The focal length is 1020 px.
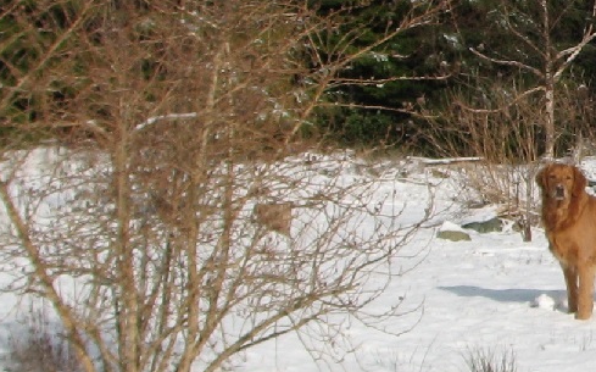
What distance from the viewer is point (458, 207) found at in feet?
51.7

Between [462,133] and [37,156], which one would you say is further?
[462,133]

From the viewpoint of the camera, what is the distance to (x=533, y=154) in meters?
14.2

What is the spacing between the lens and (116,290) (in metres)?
4.88

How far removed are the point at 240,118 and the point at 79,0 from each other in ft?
3.42

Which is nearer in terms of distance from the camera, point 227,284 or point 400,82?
point 227,284

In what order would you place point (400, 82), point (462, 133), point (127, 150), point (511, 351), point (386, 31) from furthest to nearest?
point (400, 82) > point (462, 133) > point (511, 351) > point (386, 31) > point (127, 150)

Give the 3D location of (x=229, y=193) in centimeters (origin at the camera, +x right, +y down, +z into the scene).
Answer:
(-31, 3, 472)

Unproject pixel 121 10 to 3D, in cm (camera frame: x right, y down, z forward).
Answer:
(-86, -85, 502)

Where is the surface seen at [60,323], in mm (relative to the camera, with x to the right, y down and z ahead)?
(-1717, 998, 7433)

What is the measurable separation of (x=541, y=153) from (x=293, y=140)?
493 inches

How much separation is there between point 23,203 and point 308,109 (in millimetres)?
1426

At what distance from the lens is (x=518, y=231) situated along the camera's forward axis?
14432mm

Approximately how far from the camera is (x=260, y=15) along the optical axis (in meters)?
5.00

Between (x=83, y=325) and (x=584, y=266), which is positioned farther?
(x=584, y=266)

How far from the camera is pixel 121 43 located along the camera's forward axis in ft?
15.3

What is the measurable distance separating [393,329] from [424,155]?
1511 cm

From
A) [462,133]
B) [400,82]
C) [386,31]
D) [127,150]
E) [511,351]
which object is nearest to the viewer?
[127,150]

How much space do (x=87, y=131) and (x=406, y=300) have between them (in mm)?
4805

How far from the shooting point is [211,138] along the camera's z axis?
4.75m

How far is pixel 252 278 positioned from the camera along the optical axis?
4760 mm

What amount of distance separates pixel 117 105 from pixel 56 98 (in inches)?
36.4

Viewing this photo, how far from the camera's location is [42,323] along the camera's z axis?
688 cm
